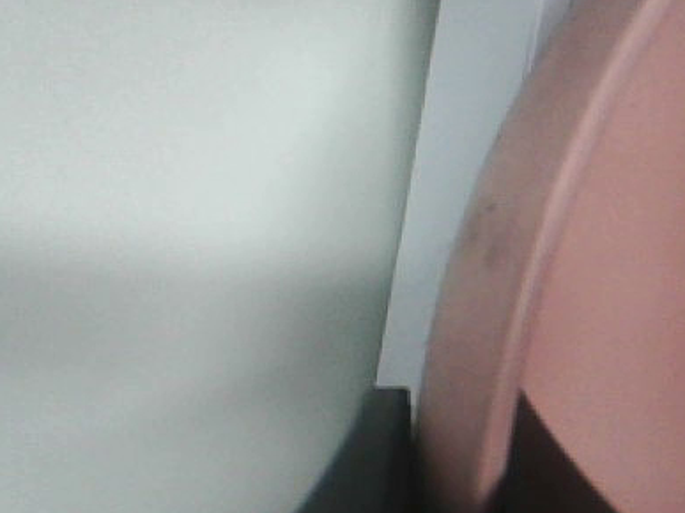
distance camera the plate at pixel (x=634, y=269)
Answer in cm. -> About 14.2 centimetres.
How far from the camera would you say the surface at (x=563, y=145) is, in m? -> About 0.089 metres.
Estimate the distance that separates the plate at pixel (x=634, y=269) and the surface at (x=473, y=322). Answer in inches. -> About 2.3 inches.
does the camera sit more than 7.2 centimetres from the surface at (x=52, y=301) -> Yep.
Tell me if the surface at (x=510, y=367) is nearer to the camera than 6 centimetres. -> Nope.
